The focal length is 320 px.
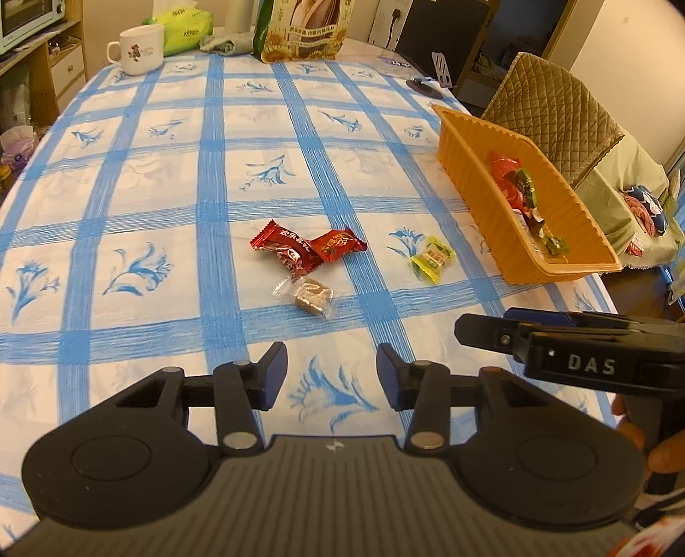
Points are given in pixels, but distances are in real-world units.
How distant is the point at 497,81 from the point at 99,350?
3.715m

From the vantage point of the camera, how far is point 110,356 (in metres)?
0.175

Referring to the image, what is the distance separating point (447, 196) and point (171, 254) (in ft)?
1.010

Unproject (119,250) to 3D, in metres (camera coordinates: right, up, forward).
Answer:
(-0.177, 0.017, 0.221)

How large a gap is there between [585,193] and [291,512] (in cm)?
215.0

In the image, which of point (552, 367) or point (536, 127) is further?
point (536, 127)

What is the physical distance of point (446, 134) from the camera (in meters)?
0.366

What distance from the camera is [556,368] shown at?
104mm

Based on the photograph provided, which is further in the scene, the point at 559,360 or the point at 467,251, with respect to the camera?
the point at 467,251

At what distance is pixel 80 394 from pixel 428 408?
0.215 metres

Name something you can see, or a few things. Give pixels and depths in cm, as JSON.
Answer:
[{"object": "yellow candy", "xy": [433, 260], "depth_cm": 27.7}, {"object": "orange plastic tray", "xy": [484, 206], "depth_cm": 31.7}]

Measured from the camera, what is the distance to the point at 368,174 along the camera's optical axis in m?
0.350

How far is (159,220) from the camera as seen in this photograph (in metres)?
0.248

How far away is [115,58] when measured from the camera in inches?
14.54

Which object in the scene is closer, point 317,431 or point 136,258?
point 317,431

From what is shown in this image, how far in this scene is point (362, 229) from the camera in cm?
29.4

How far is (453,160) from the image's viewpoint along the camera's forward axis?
0.366 meters

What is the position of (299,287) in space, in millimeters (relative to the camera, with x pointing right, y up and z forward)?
(-26, -12, 243)
